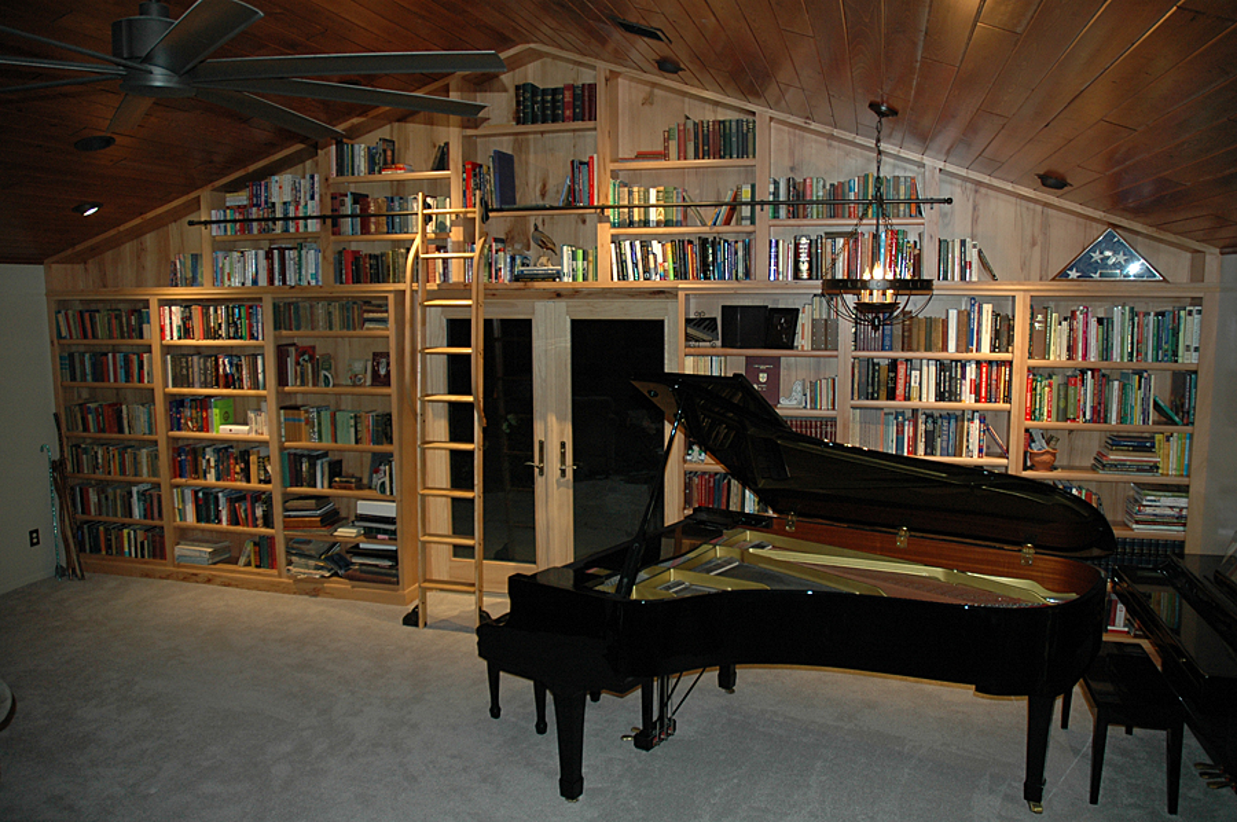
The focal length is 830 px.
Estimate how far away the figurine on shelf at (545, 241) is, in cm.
519.1
